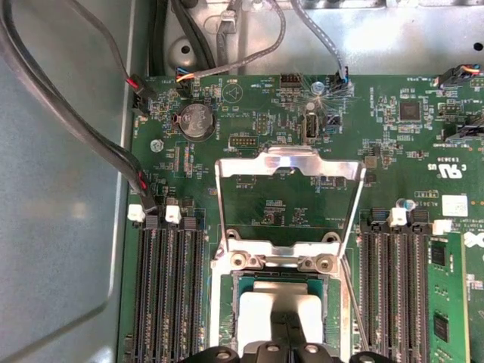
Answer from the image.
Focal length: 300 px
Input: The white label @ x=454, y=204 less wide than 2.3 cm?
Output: yes
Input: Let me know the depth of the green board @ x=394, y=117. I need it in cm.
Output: 17.1 cm
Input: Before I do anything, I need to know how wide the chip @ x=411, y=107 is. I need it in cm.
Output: 1.1 cm
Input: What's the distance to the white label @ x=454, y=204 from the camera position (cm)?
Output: 16.3 cm
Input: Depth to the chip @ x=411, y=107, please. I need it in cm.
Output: 17.0 cm
